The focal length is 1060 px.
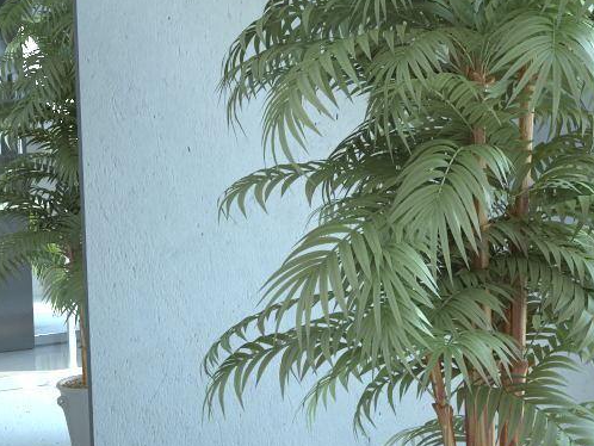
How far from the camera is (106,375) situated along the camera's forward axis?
265 centimetres

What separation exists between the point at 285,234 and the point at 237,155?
0.26 m

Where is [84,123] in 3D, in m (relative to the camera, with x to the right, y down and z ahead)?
(-0.53, -0.25, 2.58)

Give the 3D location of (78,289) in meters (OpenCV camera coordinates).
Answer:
(-0.55, 0.17, 2.62)

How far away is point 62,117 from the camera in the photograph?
2.57m

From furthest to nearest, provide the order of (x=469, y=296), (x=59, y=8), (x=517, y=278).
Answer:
1. (x=59, y=8)
2. (x=517, y=278)
3. (x=469, y=296)

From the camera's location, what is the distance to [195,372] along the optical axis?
2771mm

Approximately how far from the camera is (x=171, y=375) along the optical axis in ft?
8.98

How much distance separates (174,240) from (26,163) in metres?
0.43

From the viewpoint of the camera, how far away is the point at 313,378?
9.68ft

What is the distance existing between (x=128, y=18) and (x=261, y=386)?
3.41 ft

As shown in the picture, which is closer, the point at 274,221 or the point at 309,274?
the point at 309,274

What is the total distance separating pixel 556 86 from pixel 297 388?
5.47ft

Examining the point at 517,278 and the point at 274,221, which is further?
the point at 274,221

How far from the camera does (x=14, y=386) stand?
8.36 ft

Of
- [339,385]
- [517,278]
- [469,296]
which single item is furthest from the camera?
[339,385]

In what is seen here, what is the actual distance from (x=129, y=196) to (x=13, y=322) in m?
0.42

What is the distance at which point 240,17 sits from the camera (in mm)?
2783

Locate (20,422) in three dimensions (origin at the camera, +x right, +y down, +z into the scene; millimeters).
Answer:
(-673, 487, 2560)

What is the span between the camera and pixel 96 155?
102 inches

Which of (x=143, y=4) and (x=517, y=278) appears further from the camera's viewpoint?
(x=143, y=4)

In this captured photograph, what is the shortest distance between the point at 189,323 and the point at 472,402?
1.17 meters

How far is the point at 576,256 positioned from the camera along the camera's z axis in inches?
67.4
